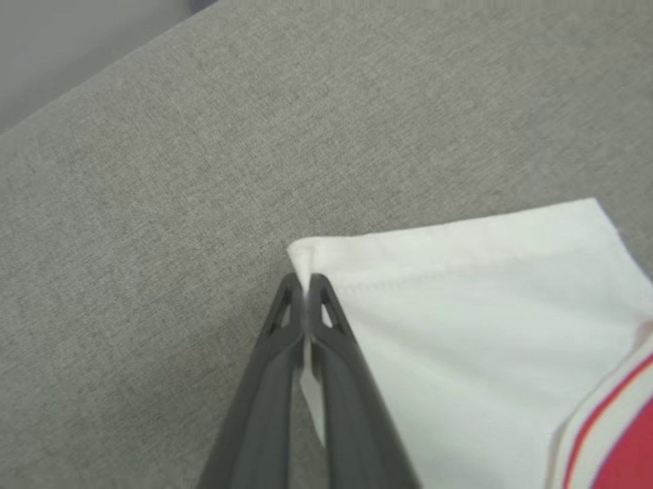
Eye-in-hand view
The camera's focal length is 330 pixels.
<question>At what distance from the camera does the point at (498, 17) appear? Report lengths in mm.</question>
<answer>161mm</answer>
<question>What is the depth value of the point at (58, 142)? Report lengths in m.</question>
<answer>0.142m</answer>
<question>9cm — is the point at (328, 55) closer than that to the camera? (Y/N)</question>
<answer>N</answer>
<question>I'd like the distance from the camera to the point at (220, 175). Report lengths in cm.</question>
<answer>13.8cm</answer>
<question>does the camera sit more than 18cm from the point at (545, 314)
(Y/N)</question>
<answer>N</answer>
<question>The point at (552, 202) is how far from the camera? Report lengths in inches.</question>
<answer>5.5in</answer>
